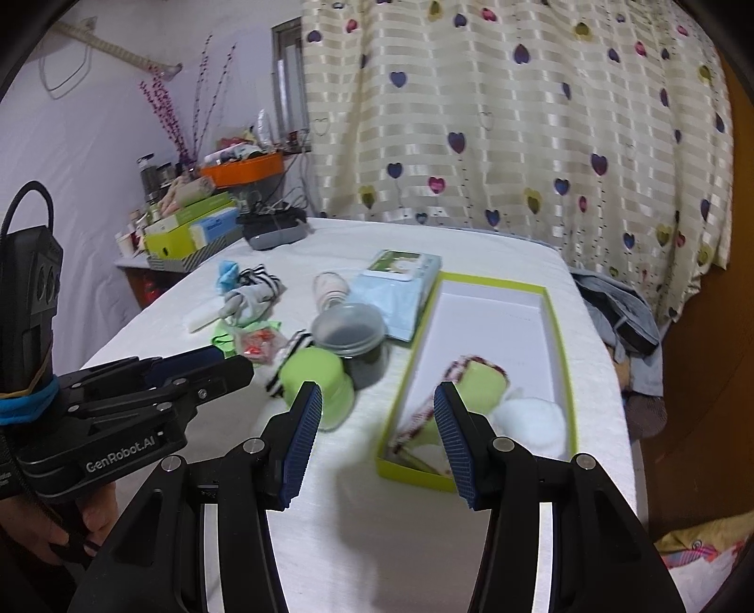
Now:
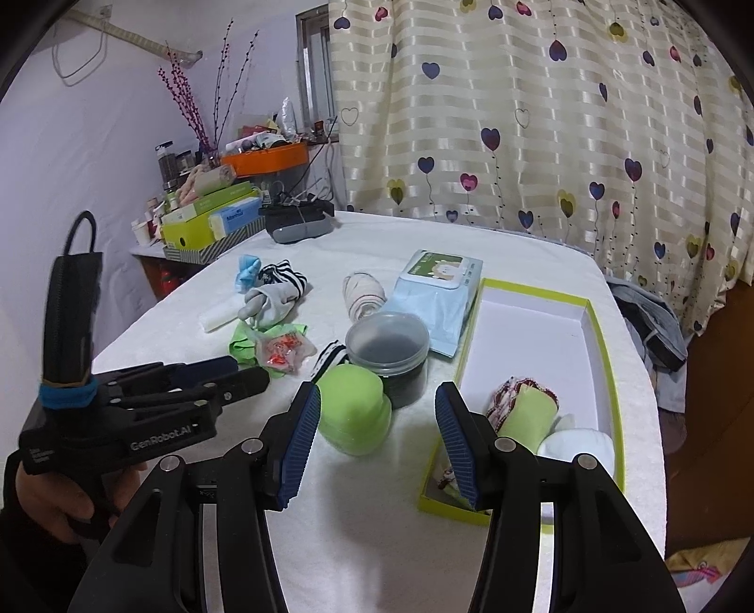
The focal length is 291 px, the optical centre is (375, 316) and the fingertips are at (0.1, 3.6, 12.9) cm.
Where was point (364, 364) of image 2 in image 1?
[326, 347]
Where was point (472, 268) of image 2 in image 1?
[430, 262]
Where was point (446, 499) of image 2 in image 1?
[402, 463]
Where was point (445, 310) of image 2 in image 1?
[400, 300]
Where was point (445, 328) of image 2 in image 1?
[401, 316]
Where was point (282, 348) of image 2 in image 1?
[257, 340]
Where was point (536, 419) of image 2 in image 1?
[484, 391]
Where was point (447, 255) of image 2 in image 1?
[406, 253]
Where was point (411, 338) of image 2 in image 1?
[368, 324]
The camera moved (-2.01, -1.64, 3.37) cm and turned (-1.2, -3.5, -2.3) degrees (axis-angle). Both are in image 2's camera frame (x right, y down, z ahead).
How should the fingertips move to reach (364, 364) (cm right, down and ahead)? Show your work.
In image 1: (326, 347)
Lens distortion: small
With the camera's turn undone = (326, 347) rotated by (1.2, 3.5, 2.3) degrees = (343, 339)
Parallax in y = 339 - 364 = -25 px
Pixels from centre = 339 - 316 = 23 px
Depth = (focal length * move down - pixels from centre * move ahead) / parallax = (291 * (-1.64) - 23 * 3.37) / (-25) = (-477.24 - 77.51) / (-25) = -554.75 / (-25) = 22.2 cm
Right of the camera = (x - centre x) * depth / focal length = (364 - 375) * 22.2 / 291 = -0.8 cm
Down from the camera = (y - centre y) * depth / focal length = (364 - 316) * 22.2 / 291 = 3.7 cm
From the fingertips = (right, down, depth) - fingertips = (-0.8, 3.7, 22.2) - (0.1, 3.6, 12.9) = (-0.9, 0.1, 9.3) cm
Between the fingers? no
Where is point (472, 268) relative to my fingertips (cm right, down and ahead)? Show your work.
In image 1: (430, 262)
Lens distortion: too large to triangulate
Estimated depth: about 32.5 cm
Right of the camera: about 11.5 cm
Down from the camera: about -5.6 cm
From the fingertips = (right, down, depth) - fingertips = (11.5, -5.6, 32.5) - (0.1, 3.6, 12.9) = (11.4, -9.2, 19.6) cm
Between the fingers? no
